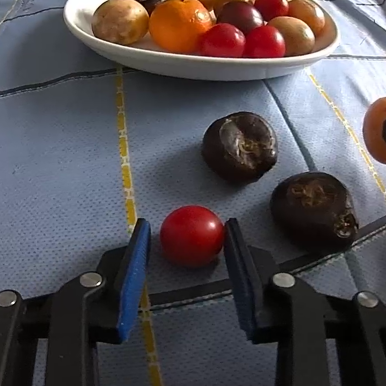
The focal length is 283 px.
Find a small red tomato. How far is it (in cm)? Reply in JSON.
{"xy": [191, 235], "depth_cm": 10.9}
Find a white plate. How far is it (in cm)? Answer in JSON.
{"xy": [190, 69], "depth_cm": 16.5}
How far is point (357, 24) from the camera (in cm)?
31.6
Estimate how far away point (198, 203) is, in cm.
14.3
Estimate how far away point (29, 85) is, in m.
0.196
